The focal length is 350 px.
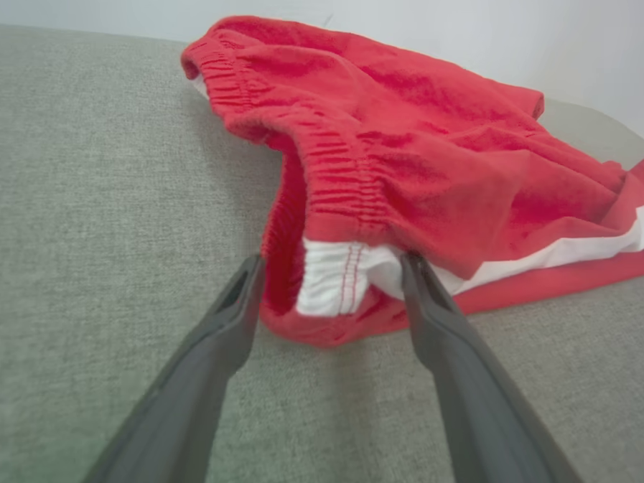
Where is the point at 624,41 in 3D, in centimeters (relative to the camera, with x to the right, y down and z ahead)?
(59.8, -39.7, 66.0)

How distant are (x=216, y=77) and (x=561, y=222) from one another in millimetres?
194

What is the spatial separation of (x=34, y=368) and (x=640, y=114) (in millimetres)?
1200

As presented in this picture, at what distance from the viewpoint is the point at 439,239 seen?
0.114 meters

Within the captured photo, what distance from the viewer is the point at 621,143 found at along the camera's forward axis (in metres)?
0.442

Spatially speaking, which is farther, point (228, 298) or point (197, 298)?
point (197, 298)

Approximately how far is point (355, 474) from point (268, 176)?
0.136 metres

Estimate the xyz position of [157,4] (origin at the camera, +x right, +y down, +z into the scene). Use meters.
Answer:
(-0.193, -0.278, 0.413)

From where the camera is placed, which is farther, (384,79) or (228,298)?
(384,79)

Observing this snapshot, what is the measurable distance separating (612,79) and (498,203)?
2.888ft

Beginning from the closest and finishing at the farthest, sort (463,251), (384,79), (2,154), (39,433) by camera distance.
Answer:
(39,433)
(463,251)
(2,154)
(384,79)

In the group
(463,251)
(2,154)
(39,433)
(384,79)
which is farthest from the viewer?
(384,79)

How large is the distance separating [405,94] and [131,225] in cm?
17.1

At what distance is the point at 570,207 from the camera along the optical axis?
196 mm

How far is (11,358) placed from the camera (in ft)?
0.322

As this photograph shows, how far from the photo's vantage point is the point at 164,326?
116 mm

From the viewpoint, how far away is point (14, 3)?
1.203ft

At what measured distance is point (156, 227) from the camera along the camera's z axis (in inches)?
5.54

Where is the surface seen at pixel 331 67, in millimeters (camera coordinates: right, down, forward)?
(5, -92, 186)

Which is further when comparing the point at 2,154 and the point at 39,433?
the point at 2,154

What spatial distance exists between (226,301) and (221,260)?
5.2cm

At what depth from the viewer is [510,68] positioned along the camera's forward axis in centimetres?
62.4

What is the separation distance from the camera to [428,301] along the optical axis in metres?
0.086
